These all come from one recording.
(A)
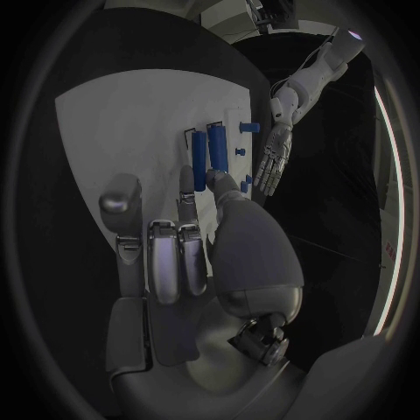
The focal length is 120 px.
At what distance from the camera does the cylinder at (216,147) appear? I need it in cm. 15.4 centimeters.
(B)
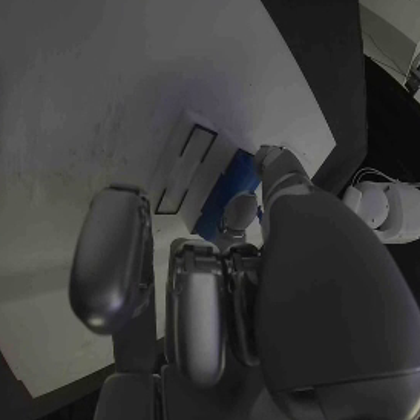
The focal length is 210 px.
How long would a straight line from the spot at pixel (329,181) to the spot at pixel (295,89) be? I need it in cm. 31.9 centimeters.
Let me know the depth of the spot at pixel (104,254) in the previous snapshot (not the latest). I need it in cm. 9.0 centimeters.
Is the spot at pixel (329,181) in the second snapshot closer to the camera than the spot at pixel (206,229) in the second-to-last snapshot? No.
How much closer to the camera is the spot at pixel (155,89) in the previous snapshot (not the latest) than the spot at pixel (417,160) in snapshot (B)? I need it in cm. 64.6 centimeters.
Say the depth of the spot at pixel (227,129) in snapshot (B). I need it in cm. 14.6 centimeters.
